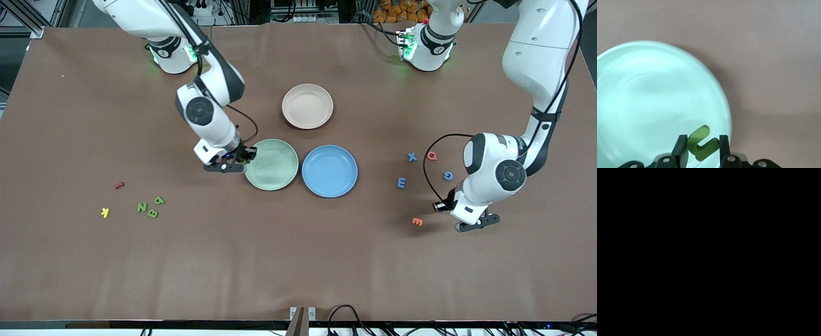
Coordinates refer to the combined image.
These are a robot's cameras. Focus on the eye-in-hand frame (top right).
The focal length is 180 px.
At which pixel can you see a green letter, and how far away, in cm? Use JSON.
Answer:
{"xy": [706, 149], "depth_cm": 15.1}

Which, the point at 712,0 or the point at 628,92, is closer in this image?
the point at 712,0

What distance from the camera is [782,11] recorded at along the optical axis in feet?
0.671

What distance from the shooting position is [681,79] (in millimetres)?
228

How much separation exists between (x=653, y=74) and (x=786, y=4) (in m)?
0.184

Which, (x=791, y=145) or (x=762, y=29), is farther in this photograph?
(x=791, y=145)

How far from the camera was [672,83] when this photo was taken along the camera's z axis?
9.10 inches

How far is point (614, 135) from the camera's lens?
0.837ft

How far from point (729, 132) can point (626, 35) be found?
183 mm

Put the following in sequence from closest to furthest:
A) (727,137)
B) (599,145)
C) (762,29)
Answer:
1. (727,137)
2. (762,29)
3. (599,145)

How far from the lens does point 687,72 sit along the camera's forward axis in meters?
0.225

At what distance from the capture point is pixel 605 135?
0.254 m

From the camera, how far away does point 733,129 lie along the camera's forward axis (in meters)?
0.240

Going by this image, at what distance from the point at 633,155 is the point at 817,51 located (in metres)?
0.278

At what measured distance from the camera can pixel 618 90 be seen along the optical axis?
244 mm

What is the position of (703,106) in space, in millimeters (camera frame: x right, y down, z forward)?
(-7, 29, 230)

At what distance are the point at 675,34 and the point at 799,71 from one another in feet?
0.528

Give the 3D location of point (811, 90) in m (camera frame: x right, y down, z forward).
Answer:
(0.127, 0.008, 0.217)
